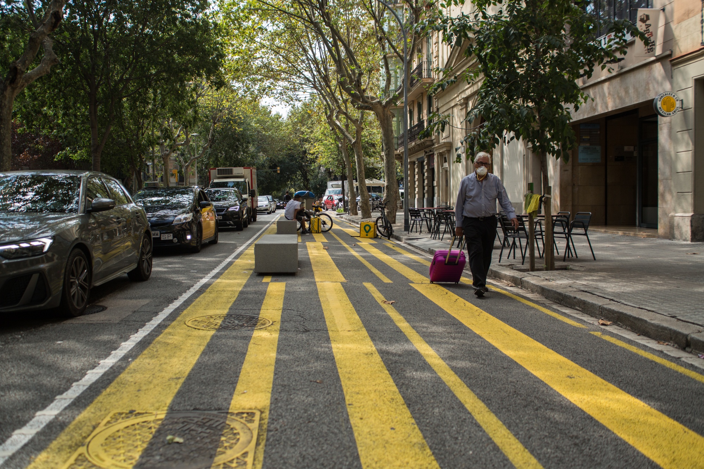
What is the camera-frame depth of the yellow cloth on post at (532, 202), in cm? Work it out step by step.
Opposite edges: (530, 192), (530, 213)
True size across the view ≈ 31.7 cm
Size in the image = 213 − 192 = 21 px
Focal length ≈ 600 px
Distance from the camera = focal length × true size / size in the image = 600 × 31.7 / 21 = 905.7 cm
